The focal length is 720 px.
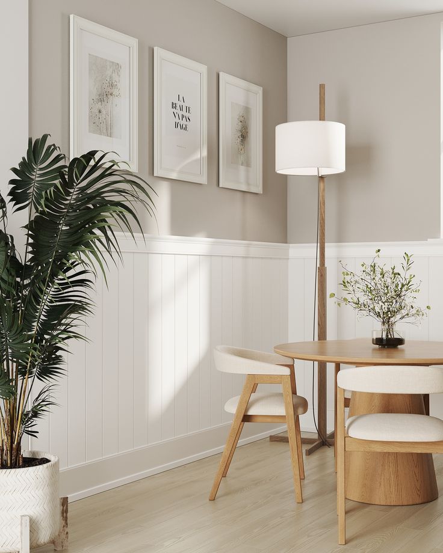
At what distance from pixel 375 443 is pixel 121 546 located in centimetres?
107

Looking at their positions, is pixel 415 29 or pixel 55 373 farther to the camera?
pixel 415 29

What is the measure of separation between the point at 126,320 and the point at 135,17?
156 centimetres

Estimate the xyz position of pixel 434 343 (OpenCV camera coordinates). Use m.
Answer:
(1.10, 0.35, 3.71)

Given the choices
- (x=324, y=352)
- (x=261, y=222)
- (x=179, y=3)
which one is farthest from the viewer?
(x=261, y=222)

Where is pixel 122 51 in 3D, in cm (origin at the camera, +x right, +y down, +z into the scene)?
(-49, -113, 359)

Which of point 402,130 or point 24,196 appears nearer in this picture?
point 24,196

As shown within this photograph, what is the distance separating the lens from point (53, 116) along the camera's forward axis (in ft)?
10.6

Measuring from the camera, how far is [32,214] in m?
3.09

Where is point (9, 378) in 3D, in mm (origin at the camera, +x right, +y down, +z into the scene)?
(-774, 373, 2627)

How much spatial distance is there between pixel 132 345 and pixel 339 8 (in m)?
2.50

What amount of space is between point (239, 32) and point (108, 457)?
272 cm

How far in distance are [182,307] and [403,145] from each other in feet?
6.05

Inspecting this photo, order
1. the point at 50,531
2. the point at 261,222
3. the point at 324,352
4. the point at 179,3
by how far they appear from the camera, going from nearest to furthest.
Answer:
the point at 50,531
the point at 324,352
the point at 179,3
the point at 261,222

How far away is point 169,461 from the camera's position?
3922 millimetres

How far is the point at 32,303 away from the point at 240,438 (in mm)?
2253

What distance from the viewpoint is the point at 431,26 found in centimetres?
457

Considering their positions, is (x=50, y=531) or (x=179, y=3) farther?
(x=179, y=3)

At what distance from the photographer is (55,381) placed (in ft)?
10.4

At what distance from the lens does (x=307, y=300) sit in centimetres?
495

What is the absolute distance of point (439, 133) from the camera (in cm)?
452

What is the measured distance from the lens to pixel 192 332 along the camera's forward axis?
4.10m

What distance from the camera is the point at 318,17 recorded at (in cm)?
466
